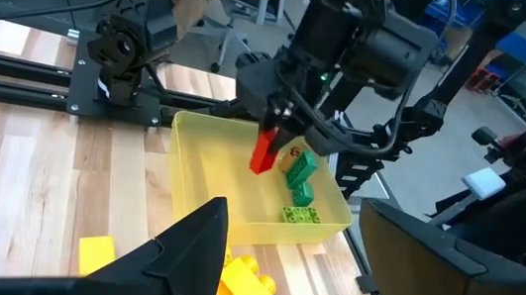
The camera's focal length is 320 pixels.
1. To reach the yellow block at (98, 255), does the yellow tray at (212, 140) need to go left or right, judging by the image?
left
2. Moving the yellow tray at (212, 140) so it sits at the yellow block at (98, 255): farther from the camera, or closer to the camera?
closer
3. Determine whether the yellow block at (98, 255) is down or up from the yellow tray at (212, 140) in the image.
down
